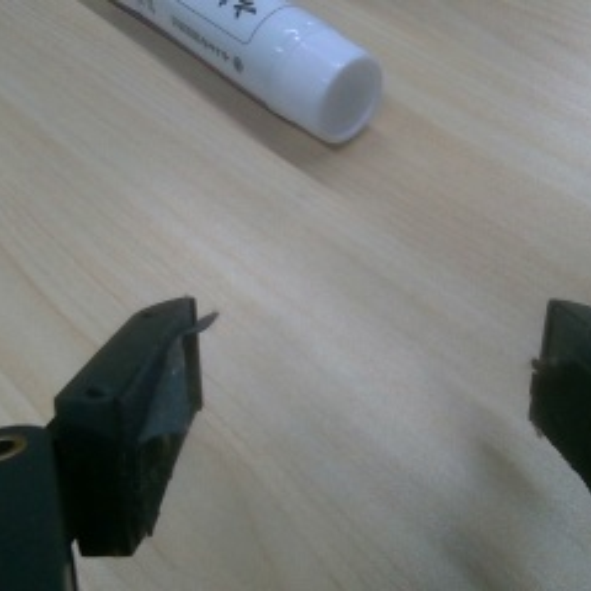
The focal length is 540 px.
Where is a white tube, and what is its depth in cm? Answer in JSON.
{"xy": [264, 43], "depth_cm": 15.4}
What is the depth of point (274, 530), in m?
0.117
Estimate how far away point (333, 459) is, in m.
0.125
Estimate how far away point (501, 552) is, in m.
0.114
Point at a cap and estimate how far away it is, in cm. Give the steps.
Pixel: (326, 92)
Edge pixels: (284, 58), (371, 113)
Apparent size = √((371 − 284)² + (113 − 58)²) = 103 px
Real size ≈ 3.1 cm
Distance from the camera = focal length × real size ÷ apparent size = 540 × 3.1 ÷ 103 = 16.3 cm
